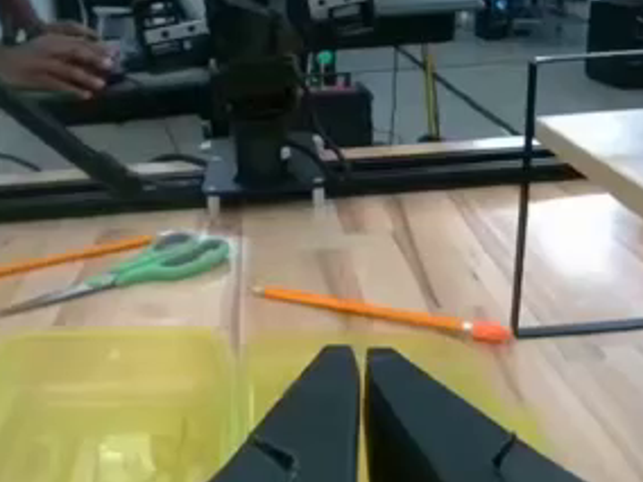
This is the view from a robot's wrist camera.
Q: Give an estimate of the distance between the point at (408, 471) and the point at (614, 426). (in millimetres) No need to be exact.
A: Approximately 359mm
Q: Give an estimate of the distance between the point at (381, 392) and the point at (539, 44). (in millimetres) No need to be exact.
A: Approximately 5203mm
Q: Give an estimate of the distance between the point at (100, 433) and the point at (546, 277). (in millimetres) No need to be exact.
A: Approximately 352mm
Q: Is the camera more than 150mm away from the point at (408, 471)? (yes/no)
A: No
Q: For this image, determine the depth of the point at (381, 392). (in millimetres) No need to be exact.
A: Approximately 88mm
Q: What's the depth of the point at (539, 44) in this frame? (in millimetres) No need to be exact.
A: Approximately 4912mm
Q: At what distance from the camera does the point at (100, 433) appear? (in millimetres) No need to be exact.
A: Approximately 403mm
